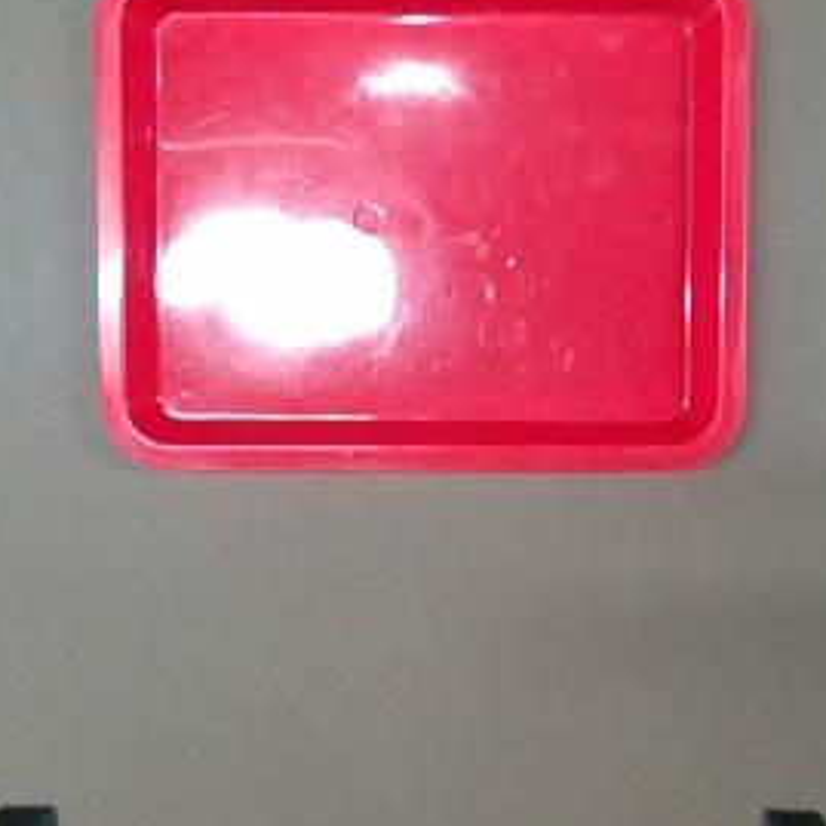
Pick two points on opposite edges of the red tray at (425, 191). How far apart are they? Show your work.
Physical span ≈ 33.1 cm
Edge pixels: (99, 210), (744, 210)
Span in the image = 744 − 99 = 645 px
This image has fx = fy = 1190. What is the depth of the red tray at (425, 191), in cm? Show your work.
Depth = focal length × physical span ÷ span in the image = 1190 × 33.1 ÷ 645 = 61.1 cm
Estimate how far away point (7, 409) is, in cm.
63.9
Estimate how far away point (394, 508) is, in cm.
64.4
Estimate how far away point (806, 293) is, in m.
0.642
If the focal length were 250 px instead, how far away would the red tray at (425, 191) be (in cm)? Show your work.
Depth = focal length × physical span ÷ span in the image = 250 × 33.1 ÷ 645 = 12.8 cm
